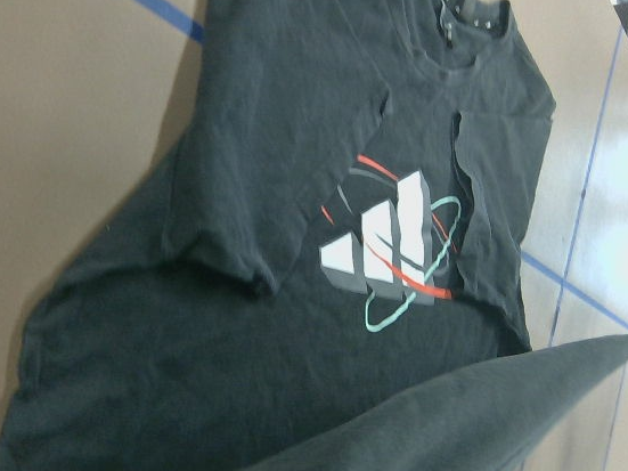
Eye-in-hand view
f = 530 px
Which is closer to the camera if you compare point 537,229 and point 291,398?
Point 291,398.

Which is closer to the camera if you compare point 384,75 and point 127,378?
Point 127,378.

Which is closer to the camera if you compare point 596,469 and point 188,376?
Point 188,376.

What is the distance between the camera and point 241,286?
343mm.

